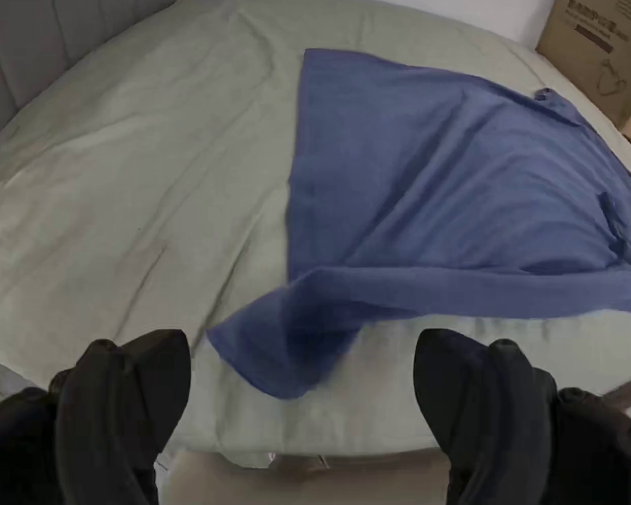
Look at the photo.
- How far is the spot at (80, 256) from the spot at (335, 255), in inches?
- About 8 in.
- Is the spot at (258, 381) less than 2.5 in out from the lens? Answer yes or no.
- No.
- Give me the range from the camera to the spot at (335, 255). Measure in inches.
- About 8 in.
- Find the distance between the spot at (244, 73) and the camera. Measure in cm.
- About 33 cm.
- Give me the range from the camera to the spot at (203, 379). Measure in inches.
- About 6 in.
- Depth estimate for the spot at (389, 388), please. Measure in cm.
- About 16 cm.
